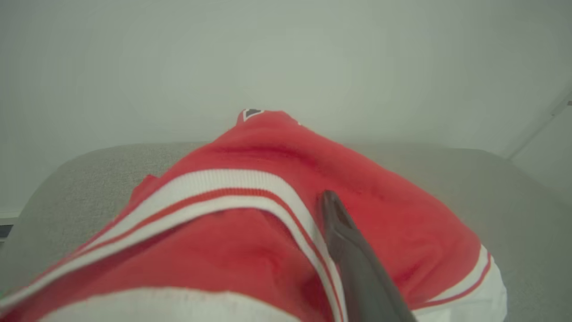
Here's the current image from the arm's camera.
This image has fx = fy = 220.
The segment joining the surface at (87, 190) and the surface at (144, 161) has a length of 6.2 cm.
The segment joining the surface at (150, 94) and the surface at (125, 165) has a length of 18.1 cm.
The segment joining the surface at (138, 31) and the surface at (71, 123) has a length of 20.1 cm.
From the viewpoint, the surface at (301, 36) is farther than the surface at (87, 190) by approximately 14.9 cm.
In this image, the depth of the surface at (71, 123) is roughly 35.9 cm.
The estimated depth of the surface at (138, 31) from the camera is 30.2 cm.
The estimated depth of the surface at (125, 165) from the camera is 24.8 cm.
